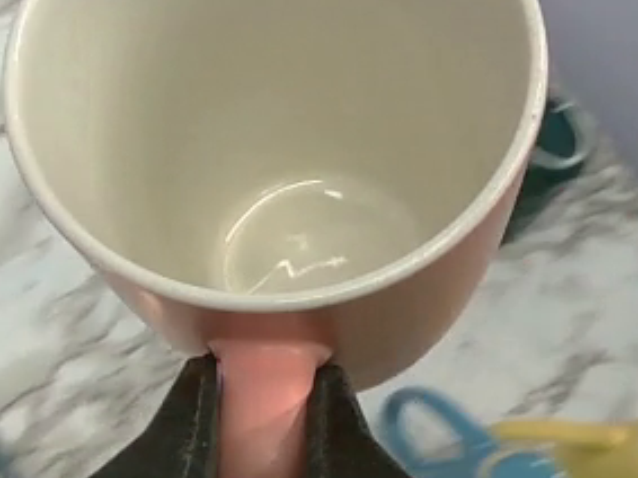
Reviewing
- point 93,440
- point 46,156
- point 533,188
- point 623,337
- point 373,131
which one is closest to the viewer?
point 46,156

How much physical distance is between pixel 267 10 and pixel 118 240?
5.3cm

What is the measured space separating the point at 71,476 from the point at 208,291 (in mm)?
331

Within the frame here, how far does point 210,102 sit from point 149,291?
0.217ft

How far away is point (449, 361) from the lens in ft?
1.789

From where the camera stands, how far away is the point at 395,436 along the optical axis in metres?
0.480

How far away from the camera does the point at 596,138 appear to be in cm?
72.6

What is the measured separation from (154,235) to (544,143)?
1.435ft

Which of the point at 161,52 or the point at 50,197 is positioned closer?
the point at 50,197

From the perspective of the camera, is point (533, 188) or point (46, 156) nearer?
point (46, 156)

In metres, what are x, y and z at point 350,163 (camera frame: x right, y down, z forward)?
(0.007, -0.016, 0.194)

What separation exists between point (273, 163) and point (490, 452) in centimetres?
25.1

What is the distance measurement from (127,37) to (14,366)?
316 mm

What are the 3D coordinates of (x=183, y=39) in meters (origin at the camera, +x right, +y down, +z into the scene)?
(-0.025, -0.037, 0.167)

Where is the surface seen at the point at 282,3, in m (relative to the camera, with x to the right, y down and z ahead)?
(-0.007, -0.044, 0.168)

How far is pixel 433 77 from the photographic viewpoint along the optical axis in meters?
0.165

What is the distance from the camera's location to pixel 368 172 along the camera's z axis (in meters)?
0.193

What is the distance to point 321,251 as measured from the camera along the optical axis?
19.2 centimetres

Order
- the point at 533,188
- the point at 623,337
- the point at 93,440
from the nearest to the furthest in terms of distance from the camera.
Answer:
the point at 93,440, the point at 533,188, the point at 623,337

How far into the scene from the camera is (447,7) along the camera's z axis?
0.502ft

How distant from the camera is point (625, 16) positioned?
28.15 inches

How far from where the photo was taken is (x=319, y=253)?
0.628 feet

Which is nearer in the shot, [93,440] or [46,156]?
[46,156]
